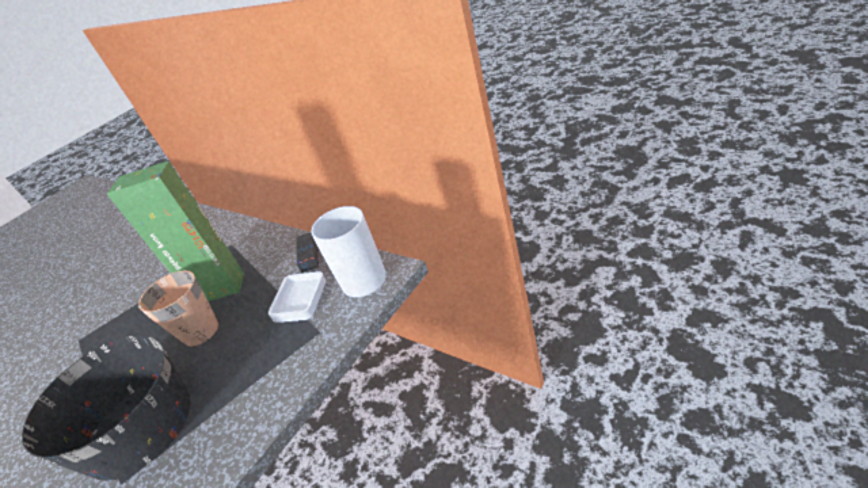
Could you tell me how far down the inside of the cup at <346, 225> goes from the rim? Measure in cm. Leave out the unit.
11
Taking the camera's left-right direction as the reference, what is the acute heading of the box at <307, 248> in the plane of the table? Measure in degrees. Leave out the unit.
77
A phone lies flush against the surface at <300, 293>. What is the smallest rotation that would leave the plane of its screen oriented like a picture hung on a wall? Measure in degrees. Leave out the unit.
90
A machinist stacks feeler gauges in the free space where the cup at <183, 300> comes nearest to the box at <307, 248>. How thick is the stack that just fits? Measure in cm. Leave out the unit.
15
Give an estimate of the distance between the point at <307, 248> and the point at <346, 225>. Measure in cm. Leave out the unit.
13
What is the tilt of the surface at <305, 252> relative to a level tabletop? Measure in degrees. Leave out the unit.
3
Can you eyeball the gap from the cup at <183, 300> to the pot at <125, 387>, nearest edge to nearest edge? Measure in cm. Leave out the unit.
4
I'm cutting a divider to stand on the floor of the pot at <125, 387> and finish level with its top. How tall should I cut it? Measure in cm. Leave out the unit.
9
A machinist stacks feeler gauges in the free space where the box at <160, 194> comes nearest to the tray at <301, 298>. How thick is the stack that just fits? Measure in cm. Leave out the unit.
9
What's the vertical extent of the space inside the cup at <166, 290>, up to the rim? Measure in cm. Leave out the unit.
9
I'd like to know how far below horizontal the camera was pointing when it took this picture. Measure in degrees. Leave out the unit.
38
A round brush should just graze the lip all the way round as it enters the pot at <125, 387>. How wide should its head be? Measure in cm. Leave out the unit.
18
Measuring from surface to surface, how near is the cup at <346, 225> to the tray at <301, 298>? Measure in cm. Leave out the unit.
3
